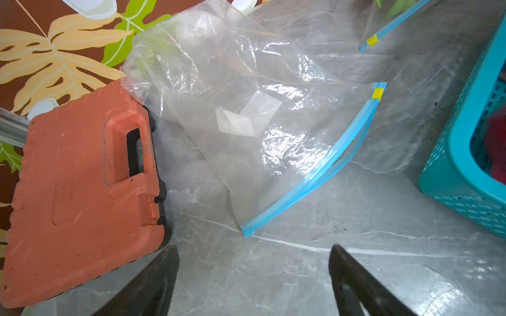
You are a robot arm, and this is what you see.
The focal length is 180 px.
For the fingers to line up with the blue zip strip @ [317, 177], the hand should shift 7.2cm to the right.
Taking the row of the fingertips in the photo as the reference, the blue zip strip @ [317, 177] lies above it.
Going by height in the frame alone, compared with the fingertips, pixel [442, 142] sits higher.
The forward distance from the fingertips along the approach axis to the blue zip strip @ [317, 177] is 10.3cm.
